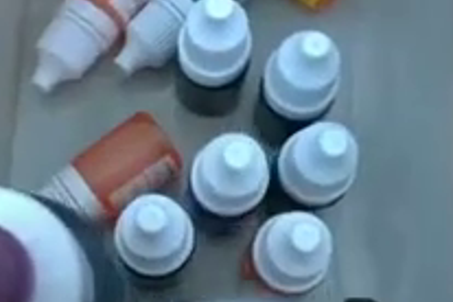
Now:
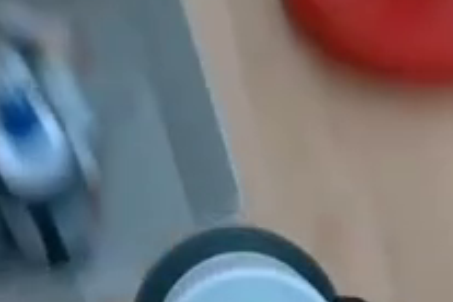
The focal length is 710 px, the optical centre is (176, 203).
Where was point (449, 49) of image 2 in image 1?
out of view
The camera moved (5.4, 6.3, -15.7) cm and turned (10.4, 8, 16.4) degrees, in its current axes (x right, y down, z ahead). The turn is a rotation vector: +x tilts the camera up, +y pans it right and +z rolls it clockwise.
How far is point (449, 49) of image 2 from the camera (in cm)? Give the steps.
Same point in image 1: out of view, so can't triangulate
Depth ≈ 35.8 cm
